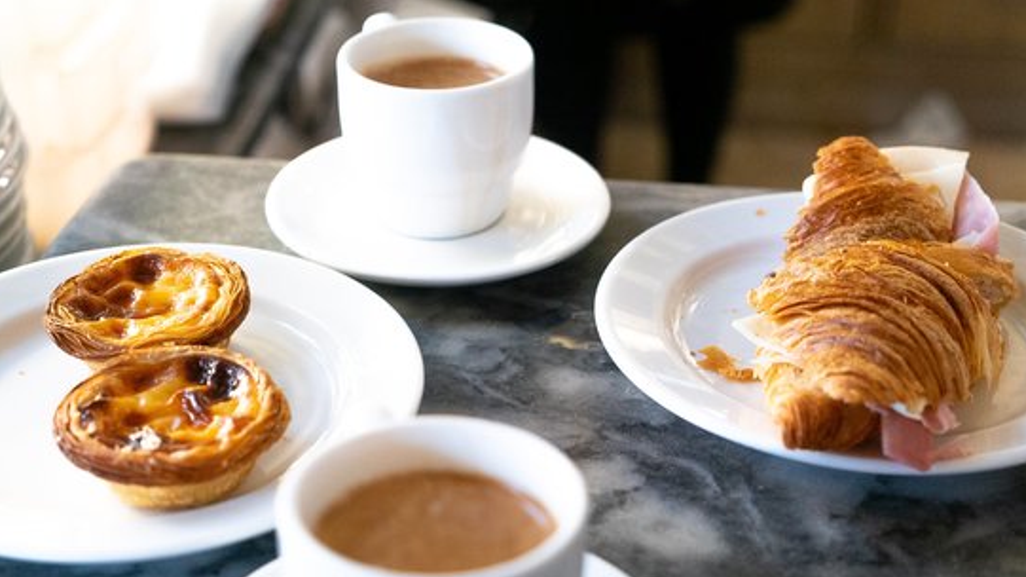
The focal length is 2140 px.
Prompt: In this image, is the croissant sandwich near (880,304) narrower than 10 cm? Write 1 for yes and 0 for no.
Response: 1

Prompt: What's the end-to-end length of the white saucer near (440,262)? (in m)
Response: 0.140 m

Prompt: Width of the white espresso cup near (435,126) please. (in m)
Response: 0.077 m

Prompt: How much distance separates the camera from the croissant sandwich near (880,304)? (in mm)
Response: 752 mm

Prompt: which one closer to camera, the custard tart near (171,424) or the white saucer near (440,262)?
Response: the custard tart

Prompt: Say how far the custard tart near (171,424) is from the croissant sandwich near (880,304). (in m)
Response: 0.249 m

